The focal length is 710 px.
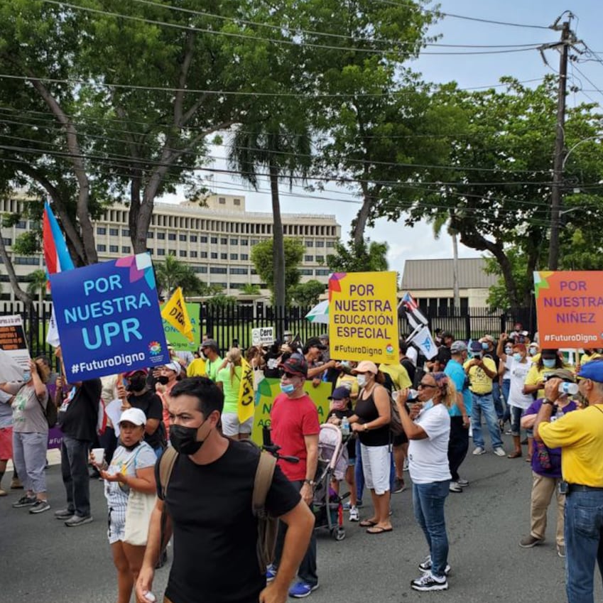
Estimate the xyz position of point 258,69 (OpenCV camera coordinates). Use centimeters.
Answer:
(-136, -729, 2233)

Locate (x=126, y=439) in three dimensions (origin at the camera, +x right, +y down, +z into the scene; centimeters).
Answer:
(-117, 93, 472)

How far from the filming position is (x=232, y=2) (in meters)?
23.0

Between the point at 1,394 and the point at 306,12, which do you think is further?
the point at 306,12

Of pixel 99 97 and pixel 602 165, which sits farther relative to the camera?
pixel 602 165

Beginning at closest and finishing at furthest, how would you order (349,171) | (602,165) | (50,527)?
(50,527) → (349,171) → (602,165)

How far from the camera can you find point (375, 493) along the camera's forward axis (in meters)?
7.05

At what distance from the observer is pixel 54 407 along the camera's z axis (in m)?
8.04

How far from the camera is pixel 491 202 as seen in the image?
114ft

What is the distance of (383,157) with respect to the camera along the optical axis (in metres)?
27.3

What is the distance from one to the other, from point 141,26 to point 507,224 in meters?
21.3

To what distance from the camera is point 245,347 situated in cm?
2019

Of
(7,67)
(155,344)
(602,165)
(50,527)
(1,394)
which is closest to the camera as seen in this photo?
(155,344)

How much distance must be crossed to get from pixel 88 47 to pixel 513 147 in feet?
64.5

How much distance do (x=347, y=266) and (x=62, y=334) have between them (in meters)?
19.7

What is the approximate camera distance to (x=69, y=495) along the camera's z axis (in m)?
7.67

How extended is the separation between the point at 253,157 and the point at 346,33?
19.2 feet

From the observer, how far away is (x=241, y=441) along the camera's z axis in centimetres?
311

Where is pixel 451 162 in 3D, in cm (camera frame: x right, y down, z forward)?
(705, -654, 3353)

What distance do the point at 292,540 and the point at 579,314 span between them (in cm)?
853

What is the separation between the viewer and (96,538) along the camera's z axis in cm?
678

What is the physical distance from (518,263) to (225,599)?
49.1m

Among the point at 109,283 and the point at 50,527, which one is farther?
the point at 50,527
